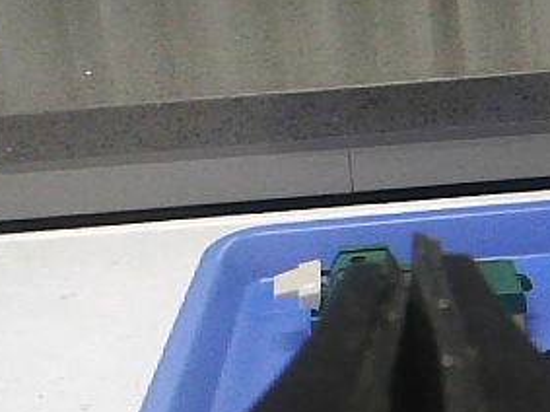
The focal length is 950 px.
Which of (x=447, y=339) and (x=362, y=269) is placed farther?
(x=362, y=269)

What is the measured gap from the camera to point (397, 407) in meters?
0.10

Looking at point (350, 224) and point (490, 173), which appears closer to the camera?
point (350, 224)

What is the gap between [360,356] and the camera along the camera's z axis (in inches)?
3.77

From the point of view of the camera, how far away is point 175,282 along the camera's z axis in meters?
0.66

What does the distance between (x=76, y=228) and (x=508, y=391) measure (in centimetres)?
71.6

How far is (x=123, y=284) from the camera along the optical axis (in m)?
0.66

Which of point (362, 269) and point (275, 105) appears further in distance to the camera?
point (275, 105)

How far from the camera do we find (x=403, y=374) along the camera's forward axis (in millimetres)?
106

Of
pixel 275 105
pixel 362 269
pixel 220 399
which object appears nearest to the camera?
pixel 362 269

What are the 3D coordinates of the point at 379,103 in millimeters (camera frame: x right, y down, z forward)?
(77, -75, 705)

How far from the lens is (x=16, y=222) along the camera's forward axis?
0.78 m

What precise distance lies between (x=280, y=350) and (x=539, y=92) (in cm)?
28.5

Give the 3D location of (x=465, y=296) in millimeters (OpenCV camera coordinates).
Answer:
(21, 10, 107)

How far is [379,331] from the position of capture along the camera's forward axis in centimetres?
10.2

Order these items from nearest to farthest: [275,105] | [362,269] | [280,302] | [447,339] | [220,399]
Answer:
[447,339], [362,269], [220,399], [280,302], [275,105]

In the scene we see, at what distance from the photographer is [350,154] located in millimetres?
730

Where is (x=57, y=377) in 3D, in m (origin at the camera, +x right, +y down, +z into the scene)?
(-0.119, 0.094, 0.570)

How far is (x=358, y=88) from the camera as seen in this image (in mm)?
701

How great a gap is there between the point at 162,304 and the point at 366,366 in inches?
21.53

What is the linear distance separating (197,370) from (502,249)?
218mm

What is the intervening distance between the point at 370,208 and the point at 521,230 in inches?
5.70

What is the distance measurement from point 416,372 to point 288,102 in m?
0.61
